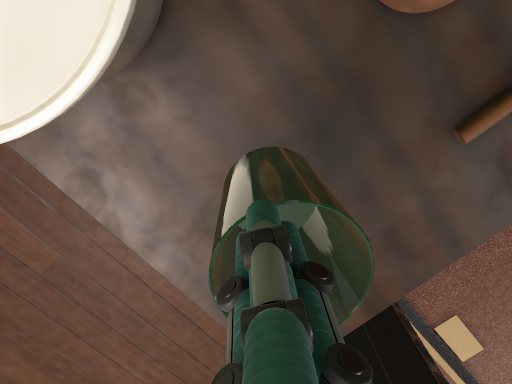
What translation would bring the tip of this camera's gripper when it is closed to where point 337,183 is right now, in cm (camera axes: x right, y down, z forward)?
(6.3, -3.0, 13.8)

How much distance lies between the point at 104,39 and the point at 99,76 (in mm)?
16

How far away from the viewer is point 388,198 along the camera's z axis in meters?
0.32

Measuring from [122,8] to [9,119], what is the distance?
0.07 m

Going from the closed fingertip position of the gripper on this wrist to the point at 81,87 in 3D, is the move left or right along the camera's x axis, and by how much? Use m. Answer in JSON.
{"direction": "left", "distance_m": 0.075}

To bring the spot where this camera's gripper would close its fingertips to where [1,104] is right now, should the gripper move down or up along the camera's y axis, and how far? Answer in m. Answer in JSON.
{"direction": "up", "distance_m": 0.058}

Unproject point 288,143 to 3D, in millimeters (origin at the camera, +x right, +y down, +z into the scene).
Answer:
(26, -39, 297)

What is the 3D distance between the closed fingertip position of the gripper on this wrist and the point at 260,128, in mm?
137

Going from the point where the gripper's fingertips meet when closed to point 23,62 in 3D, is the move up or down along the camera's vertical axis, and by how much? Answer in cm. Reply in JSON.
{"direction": "up", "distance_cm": 7.3}

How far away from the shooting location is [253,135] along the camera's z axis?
0.29 meters

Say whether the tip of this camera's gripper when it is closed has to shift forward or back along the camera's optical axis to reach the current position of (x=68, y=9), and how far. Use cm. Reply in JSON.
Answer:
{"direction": "back", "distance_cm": 3.5}

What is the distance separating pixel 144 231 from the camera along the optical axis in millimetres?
318

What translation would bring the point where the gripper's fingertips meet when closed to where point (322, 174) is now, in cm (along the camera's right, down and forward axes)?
(5.0, -3.7, 13.4)

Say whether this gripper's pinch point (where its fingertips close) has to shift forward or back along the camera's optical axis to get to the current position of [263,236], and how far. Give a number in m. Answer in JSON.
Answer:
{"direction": "back", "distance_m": 0.039}

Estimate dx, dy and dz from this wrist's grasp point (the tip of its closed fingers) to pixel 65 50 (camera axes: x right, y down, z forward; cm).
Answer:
(-7.9, -7.8, -3.0)

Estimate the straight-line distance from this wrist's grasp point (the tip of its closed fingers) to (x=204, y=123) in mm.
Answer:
142

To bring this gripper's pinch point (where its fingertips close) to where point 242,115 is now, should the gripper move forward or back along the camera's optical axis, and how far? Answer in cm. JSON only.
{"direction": "forward", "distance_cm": 11.1}

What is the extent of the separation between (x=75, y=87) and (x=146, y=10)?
7.6 centimetres

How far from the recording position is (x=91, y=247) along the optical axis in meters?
1.27

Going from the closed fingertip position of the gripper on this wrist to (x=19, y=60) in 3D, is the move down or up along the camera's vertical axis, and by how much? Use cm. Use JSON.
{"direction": "up", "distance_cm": 7.4}
